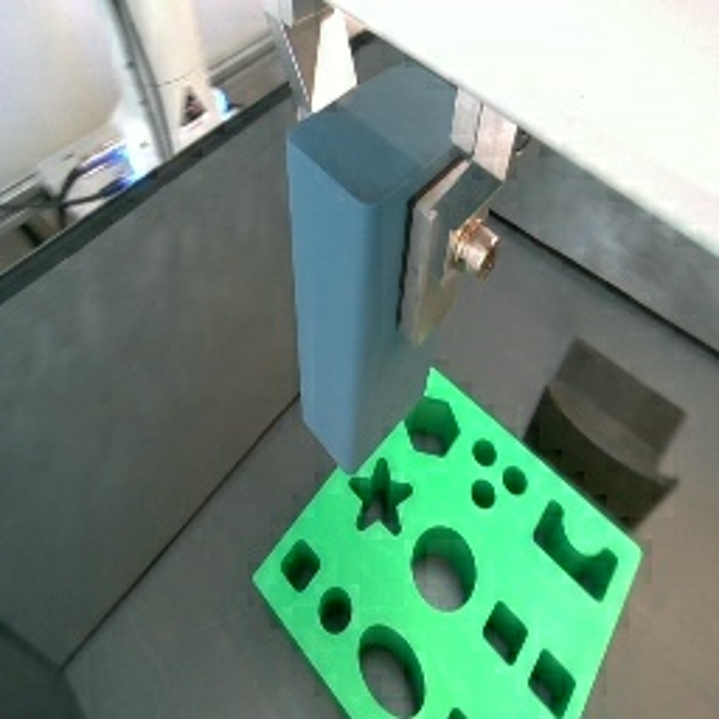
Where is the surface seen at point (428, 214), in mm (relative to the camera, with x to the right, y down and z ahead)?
(20, -29, 115)

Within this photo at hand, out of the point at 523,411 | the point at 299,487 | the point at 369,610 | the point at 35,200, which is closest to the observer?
the point at 369,610

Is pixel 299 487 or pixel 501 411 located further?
pixel 501 411

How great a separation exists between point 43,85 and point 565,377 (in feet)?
2.841

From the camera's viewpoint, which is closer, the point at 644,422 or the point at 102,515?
the point at 102,515

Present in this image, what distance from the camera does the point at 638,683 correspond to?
14.14 inches

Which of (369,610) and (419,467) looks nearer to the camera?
(369,610)

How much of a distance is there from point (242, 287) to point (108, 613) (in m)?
0.258

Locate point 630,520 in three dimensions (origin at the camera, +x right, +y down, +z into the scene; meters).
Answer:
(0.267, 0.113, 0.415)

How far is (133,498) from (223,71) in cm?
70.5

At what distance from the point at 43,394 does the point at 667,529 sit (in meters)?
0.569

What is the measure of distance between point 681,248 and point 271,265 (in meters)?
0.490

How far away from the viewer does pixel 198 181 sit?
0.434 metres

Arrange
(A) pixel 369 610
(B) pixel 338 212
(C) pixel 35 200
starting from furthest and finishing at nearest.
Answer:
1. (C) pixel 35 200
2. (A) pixel 369 610
3. (B) pixel 338 212

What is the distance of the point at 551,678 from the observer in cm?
33.8

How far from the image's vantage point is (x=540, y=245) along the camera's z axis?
0.607m

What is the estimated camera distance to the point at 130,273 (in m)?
0.397

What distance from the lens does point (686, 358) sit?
1.696 ft

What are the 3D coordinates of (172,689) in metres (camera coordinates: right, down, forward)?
(-0.148, 0.204, 0.361)

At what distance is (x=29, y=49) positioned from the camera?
0.693 metres

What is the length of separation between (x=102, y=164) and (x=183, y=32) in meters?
0.243

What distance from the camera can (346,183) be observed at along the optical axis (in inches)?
4.38

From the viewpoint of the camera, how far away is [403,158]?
0.392 feet
